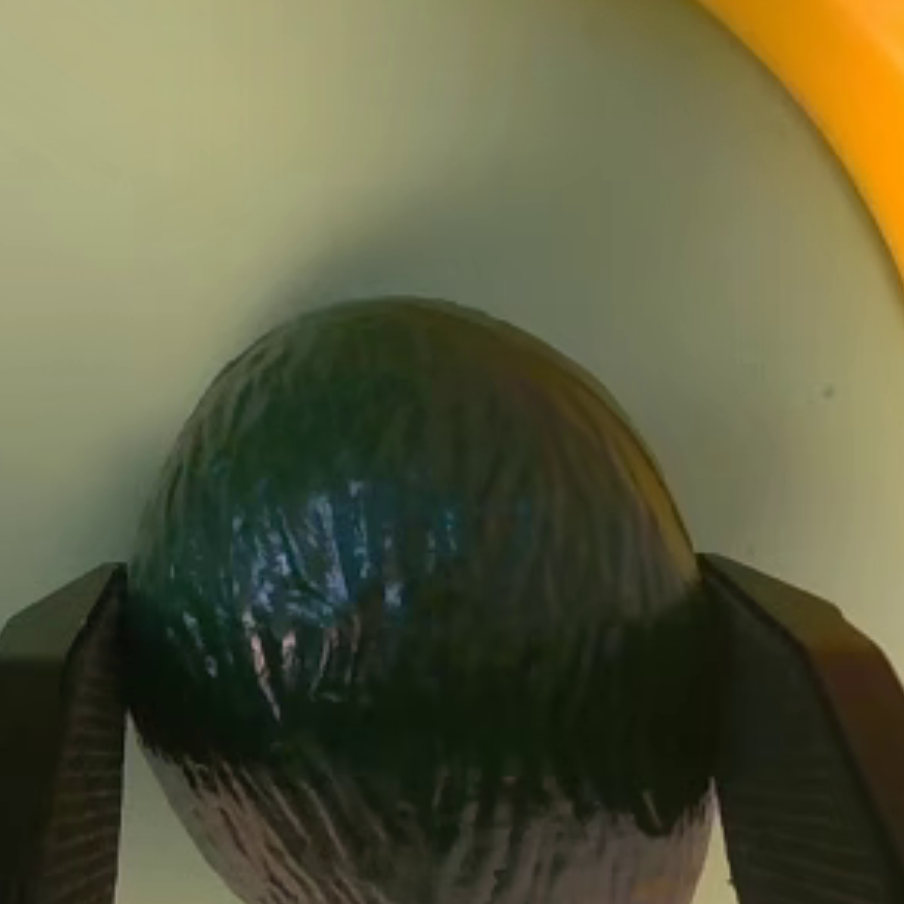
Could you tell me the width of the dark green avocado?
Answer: Approximately 0.068 meters.
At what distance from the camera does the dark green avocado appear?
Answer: Approximately 0.107 meters.
